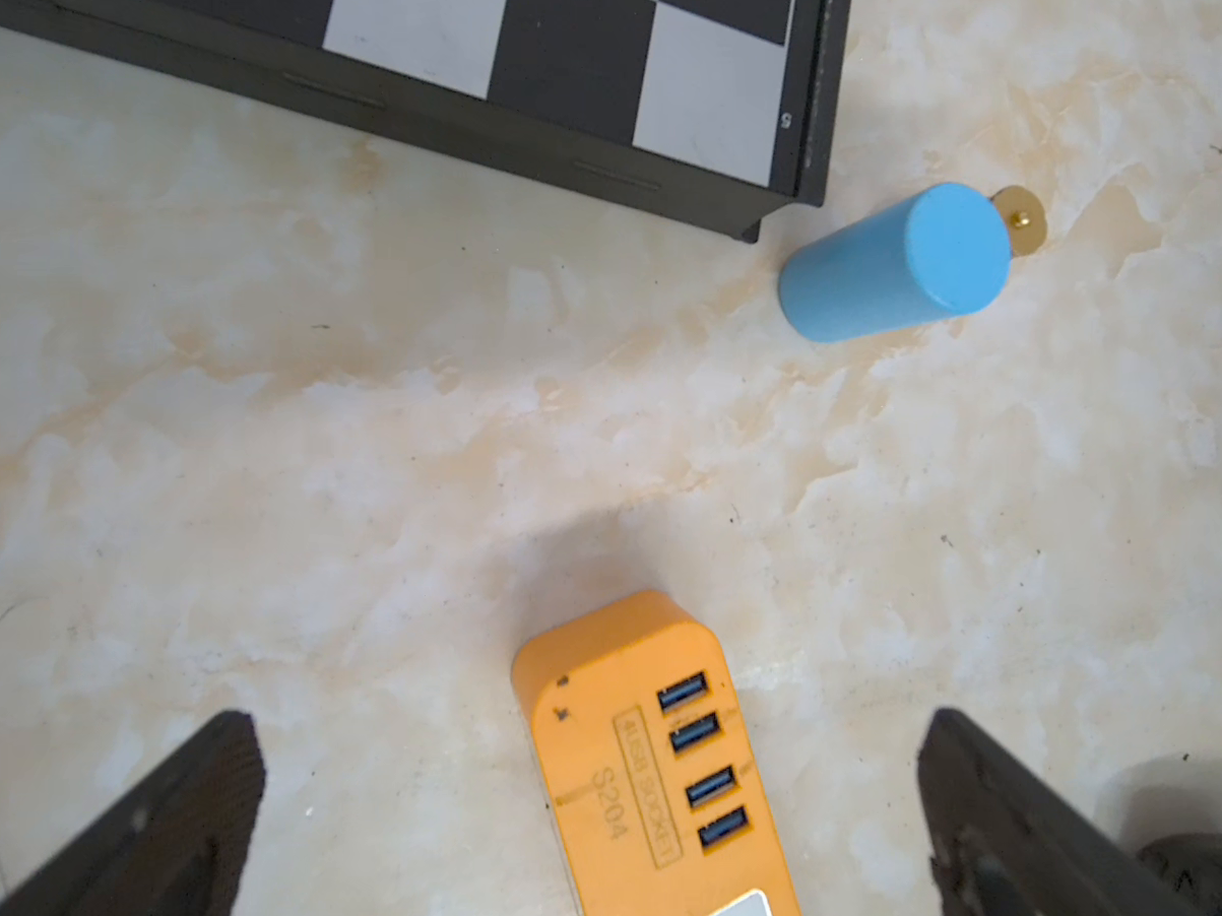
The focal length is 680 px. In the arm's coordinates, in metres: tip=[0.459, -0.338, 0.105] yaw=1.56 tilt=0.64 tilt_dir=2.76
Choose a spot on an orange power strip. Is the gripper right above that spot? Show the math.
Orange power strip: at (626, 692)
Spot straight below the gripper: (505, 611)
Offset right in the image: about 0.024 m
Offset up in the image: about -0.012 m
Image right, in the arm's axes = (cos(yaw), sin(yaw)) = (cos(1.56), sin(1.56)) = (0.011, 1.000)
Image up, in the arm's axes = (-sin(yaw), cos(yaw)) = (-1.000, 0.011)
Move = offset right * image right + offset up * image up = 0.024 * (0.011, 1.000) + (-0.012) * (-1.000, 0.011) = (0.012, 0.024) m
Goal = tip + move = (0.459, -0.338) + (0.012, 0.024) = (0.471, -0.314) m
Distance to move = sqrt(0.012^2 + 0.024^2) = 0.027 m
Lined up (within 0.02 m)? 0.027 >= 0.02, so no
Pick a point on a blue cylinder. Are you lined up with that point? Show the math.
Blue cylinder: at (917, 264)
Spot straight below the gripper: (505, 611)
Offset right in the image: about 0.085 m
Offset up in the image: about 0.079 m
Image right, in the arm's axes = (cos(yaw), sin(yaw)) = (cos(1.56), sin(1.56)) = (0.011, 1.000)
Image up, in the arm's axes = (-sin(yaw), cos(yaw)) = (-1.000, 0.011)
Move = offset right * image right + offset up * image up = 0.085 * (0.011, 1.000) + 0.079 * (-1.000, 0.011) = (-0.078, 0.086) m
Goal = tip + move = (0.459, -0.338) + (-0.078, 0.086) = (0.381, -0.252) m
Distance to move = sqrt((-0.078)^2 + 0.086^2) = 0.116 m
Lined up (within 0.02 m)? 0.116 >= 0.02, so no
